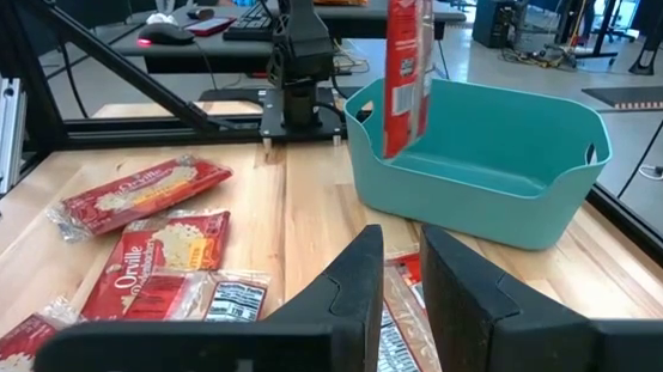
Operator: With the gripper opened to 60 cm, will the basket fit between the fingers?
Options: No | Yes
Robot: Yes
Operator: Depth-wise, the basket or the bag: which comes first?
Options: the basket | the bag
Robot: the bag
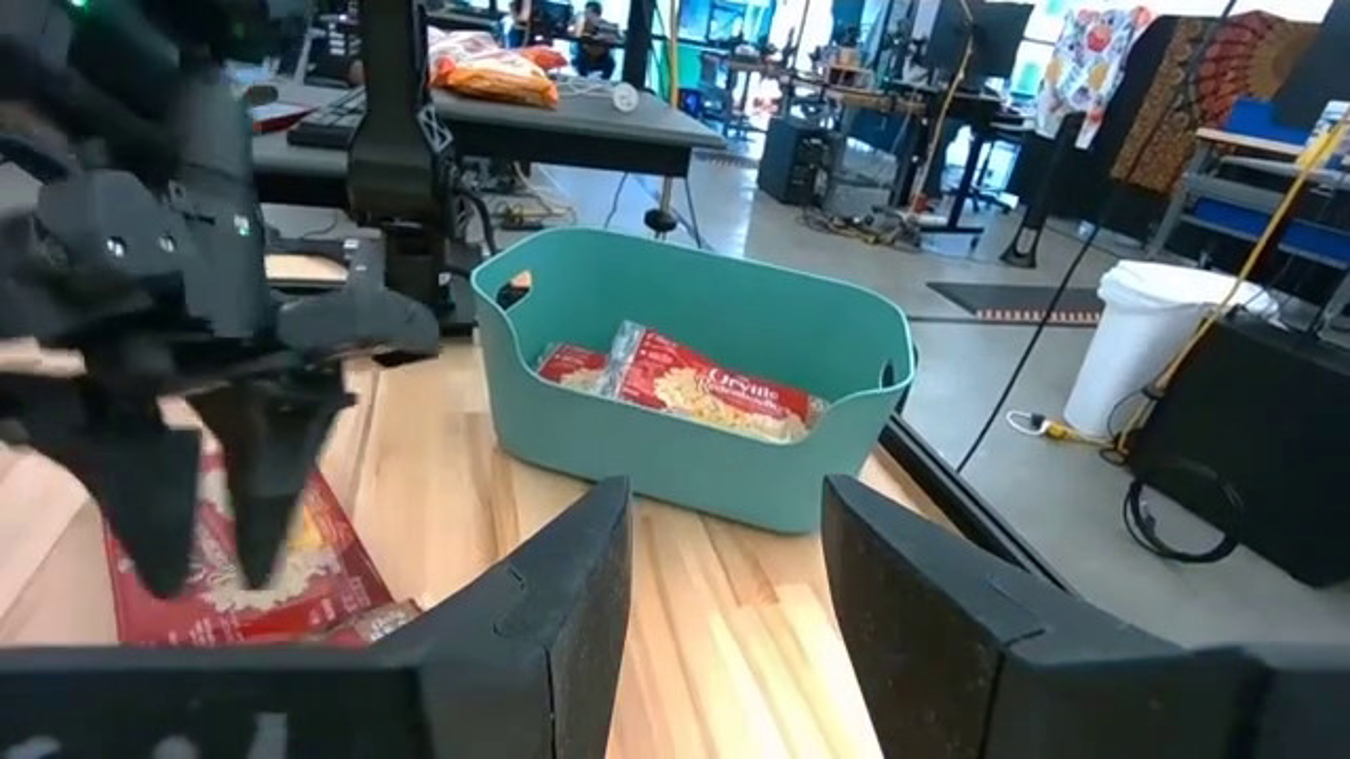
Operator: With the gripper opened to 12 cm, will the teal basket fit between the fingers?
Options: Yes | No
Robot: No
